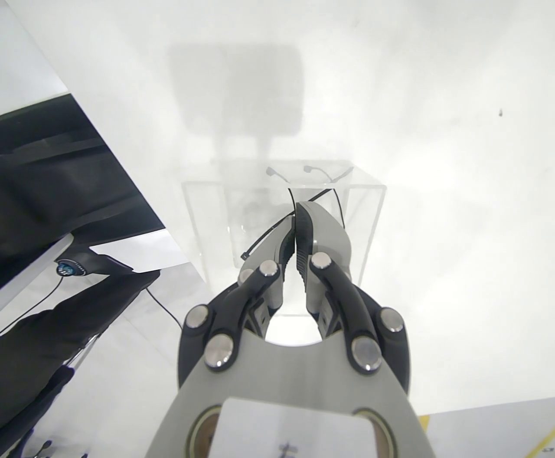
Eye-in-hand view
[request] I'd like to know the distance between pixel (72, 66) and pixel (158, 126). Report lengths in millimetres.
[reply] ~46 mm
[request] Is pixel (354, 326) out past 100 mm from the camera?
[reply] Nope.
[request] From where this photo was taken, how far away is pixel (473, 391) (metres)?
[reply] I'd say 0.27 m.
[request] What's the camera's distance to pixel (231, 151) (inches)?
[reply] It's about 5 in away.
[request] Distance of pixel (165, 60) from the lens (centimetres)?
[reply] The camera is 10 cm from pixel (165, 60).
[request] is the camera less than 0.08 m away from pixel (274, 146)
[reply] Nope.
